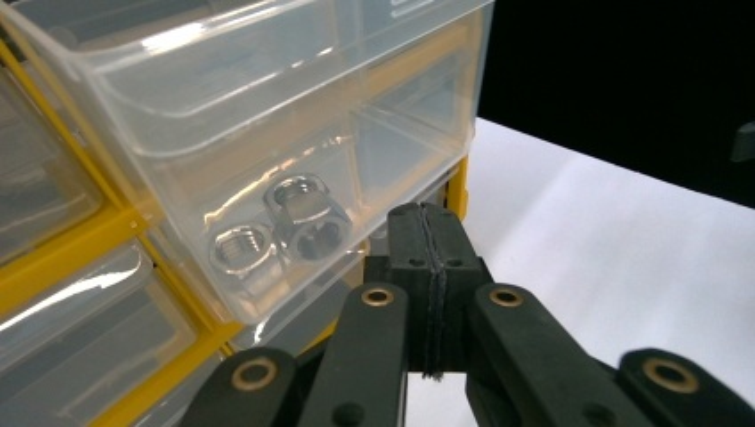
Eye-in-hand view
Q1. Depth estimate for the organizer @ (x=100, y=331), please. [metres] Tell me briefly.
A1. The estimated depth of the organizer @ (x=100, y=331) from the camera is 0.165m.

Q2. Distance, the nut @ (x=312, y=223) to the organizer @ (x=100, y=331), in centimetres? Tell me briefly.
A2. The direct distance between the nut @ (x=312, y=223) and the organizer @ (x=100, y=331) works out to 11.8cm.

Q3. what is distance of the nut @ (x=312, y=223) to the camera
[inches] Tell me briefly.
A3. The z-distance from the camera to the nut @ (x=312, y=223) is 9.4in.

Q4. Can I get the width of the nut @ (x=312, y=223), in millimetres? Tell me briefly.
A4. In reality, the nut @ (x=312, y=223) is 40mm wide.

